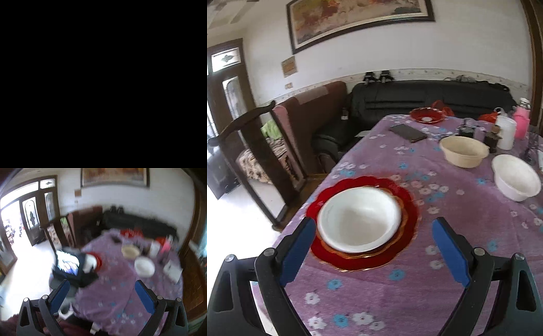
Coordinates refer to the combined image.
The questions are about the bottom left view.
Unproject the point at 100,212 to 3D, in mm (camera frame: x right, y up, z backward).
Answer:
(-57, 1155, -1840)

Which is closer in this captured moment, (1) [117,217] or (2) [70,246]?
(1) [117,217]

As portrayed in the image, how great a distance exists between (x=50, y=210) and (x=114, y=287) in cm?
348.3

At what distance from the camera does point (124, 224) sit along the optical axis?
1.583 m

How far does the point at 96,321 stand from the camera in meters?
0.280

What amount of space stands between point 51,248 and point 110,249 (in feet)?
6.724

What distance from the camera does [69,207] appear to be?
7.838ft

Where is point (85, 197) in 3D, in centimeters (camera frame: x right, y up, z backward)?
(-49.6, 179.6, -186.7)

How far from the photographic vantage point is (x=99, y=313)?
0.310 metres

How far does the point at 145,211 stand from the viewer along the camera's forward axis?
4.539ft

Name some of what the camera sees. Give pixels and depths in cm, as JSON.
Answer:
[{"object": "white bowl", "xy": [144, 267], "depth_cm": 50.6}]

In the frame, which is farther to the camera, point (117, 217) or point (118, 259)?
point (117, 217)

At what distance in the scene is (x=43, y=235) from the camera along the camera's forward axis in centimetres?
233.6

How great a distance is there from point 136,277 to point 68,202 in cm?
317.2

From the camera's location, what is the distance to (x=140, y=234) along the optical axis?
101.6 cm

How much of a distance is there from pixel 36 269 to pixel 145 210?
9.507ft

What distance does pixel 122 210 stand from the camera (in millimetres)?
1596

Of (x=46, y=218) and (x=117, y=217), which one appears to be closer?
(x=117, y=217)
